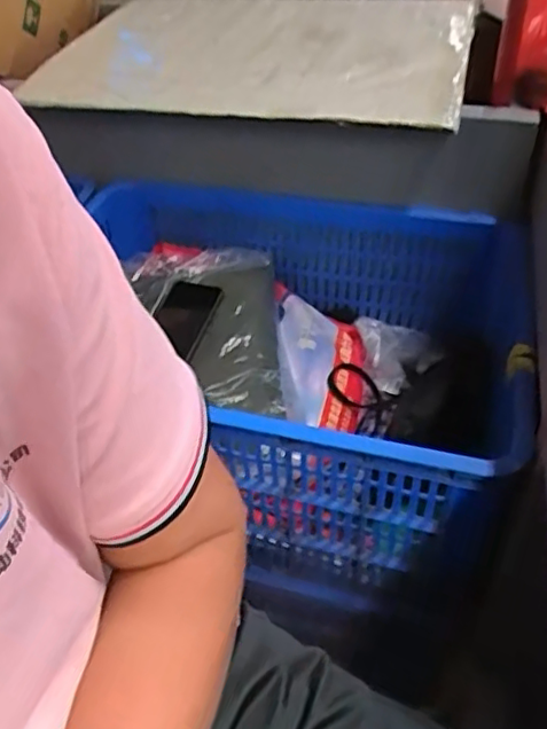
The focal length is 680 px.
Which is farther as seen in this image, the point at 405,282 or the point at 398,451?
the point at 405,282

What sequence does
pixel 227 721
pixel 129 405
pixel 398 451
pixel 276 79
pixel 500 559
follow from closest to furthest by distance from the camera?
pixel 129 405, pixel 227 721, pixel 398 451, pixel 500 559, pixel 276 79

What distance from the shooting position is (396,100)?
0.819 meters

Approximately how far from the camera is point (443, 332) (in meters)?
0.973

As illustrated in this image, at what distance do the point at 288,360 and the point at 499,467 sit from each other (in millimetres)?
366

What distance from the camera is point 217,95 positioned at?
3.163ft

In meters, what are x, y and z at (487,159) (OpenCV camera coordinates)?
(0.255, -0.245, 0.808)

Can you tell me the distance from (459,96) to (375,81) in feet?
0.342

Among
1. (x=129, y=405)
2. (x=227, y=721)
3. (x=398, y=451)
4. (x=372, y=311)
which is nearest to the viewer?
(x=129, y=405)

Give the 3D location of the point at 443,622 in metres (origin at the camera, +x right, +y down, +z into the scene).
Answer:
(0.193, 0.294, 0.815)

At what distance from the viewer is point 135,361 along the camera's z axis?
299mm

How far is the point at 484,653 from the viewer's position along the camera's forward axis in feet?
2.645

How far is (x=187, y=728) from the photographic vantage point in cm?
30.1

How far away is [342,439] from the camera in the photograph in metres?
0.639

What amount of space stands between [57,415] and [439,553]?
0.616 meters

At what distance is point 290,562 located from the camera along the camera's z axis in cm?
87.1

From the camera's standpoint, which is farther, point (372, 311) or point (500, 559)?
point (372, 311)

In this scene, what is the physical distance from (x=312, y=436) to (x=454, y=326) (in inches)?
15.33

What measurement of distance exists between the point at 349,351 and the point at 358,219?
189 millimetres

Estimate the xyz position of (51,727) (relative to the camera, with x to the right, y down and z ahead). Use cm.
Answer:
(-9.3, 15.0, 28.7)

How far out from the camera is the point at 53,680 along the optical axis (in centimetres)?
28.4

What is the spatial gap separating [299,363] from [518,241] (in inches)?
12.33

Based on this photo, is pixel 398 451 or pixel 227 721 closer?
pixel 227 721
